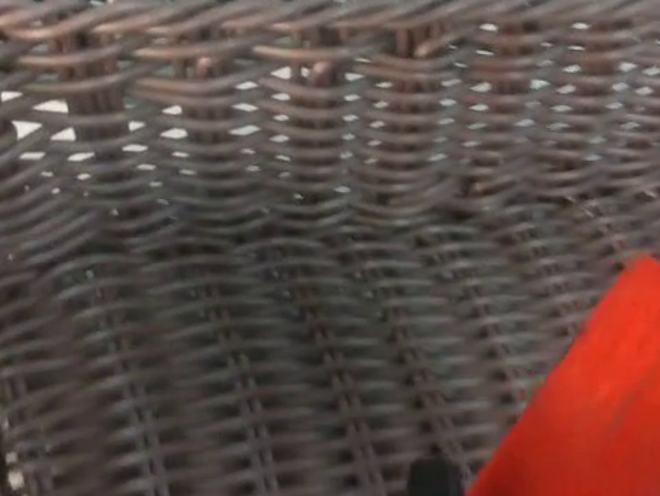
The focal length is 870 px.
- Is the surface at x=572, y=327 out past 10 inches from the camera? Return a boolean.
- False
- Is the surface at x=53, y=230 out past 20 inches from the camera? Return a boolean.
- False
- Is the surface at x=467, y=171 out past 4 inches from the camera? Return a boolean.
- True
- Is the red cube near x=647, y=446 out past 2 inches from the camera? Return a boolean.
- True
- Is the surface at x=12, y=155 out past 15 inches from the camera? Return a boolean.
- False
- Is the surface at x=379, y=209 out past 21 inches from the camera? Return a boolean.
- False
